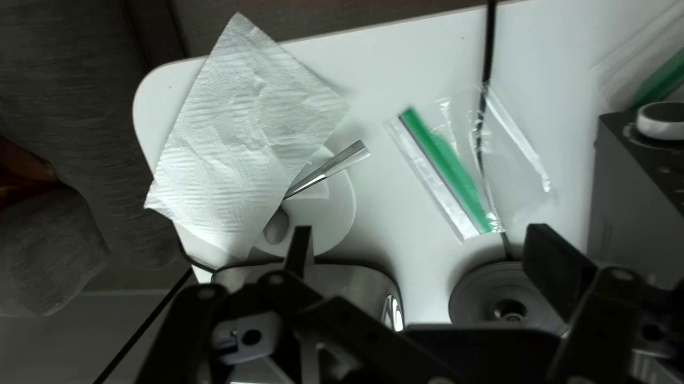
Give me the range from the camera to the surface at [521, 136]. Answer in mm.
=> About 394 mm from the camera.
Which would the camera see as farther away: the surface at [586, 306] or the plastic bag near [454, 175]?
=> The plastic bag near [454, 175] is farther.
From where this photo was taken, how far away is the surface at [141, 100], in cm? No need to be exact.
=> I'd estimate 47 cm.
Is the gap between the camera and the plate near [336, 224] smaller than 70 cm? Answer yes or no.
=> Yes
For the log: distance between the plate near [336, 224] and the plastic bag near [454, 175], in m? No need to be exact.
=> About 0.15 m.
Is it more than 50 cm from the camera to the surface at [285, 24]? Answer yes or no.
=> Yes
